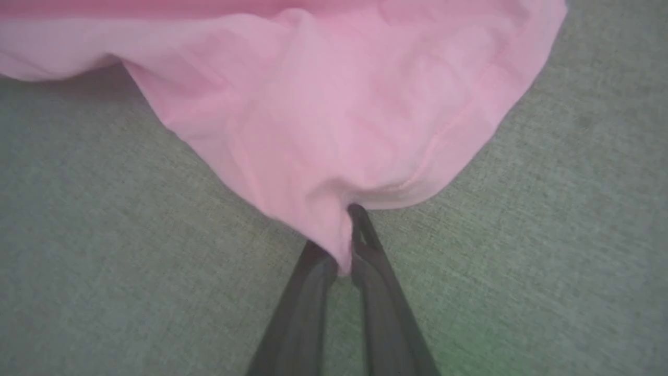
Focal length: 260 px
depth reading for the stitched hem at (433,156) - 0.097m.
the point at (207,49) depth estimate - 0.105m.
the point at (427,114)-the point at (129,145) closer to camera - The point at (427,114).
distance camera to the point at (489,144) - 0.101m.
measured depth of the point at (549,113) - 0.103m.
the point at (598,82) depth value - 0.105m.
